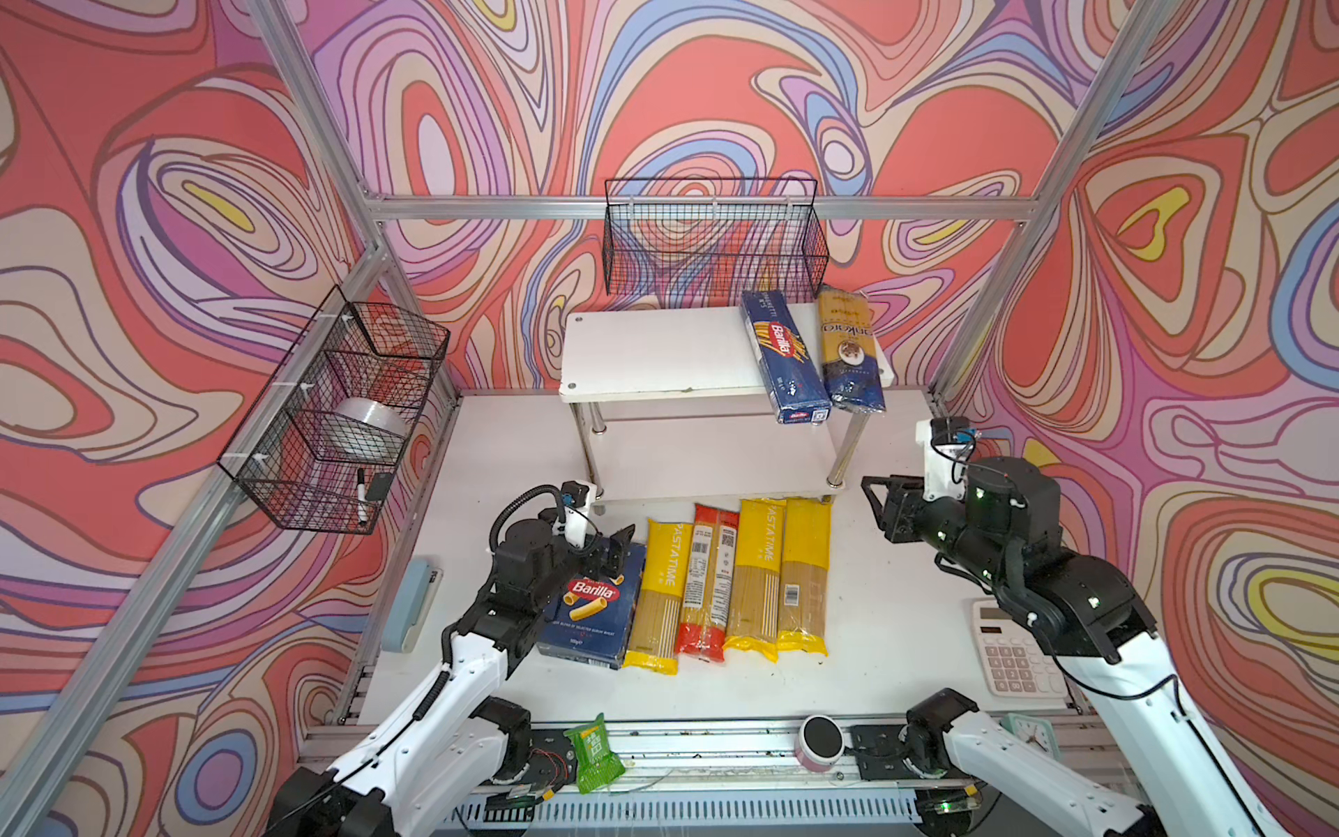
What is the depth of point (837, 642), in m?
0.86
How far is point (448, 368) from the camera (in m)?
1.21
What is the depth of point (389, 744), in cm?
44.9
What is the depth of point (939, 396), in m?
1.29
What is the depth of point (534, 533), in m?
0.63
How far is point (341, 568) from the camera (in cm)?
85.0
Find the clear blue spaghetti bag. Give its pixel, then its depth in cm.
(851, 371), 73.7 cm
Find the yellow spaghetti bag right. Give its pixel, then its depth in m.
(807, 543), 0.971 m
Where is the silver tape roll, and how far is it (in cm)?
(366, 428), 70.7 cm
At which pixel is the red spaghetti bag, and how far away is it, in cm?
(702, 627), 83.9 cm
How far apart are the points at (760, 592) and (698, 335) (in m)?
0.45
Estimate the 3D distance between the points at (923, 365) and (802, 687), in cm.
82.0
